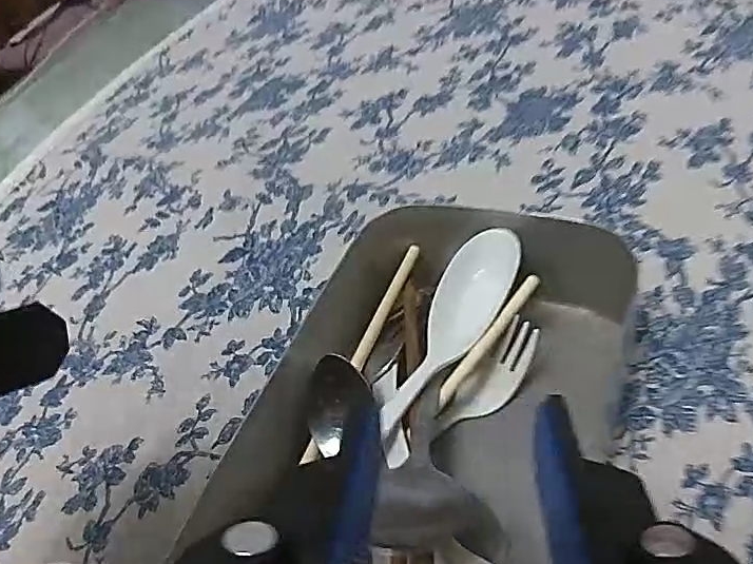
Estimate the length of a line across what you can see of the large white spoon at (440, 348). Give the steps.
Real span ≈ 10.0 cm
Edges: (392, 436), (506, 230)
Span in the image = √((506 − 392)² + (436 − 230)²) = 235 px
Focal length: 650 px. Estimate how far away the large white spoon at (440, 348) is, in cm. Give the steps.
Distance = focal length × real span / span in the image = 650 × 10.0 / 235 = 27.7 cm
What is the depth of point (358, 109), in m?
0.47
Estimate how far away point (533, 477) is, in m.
0.24
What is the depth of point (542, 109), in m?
0.43
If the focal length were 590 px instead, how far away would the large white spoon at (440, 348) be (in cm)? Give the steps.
Distance = focal length × real span / span in the image = 590 × 10.0 / 235 = 25.1 cm
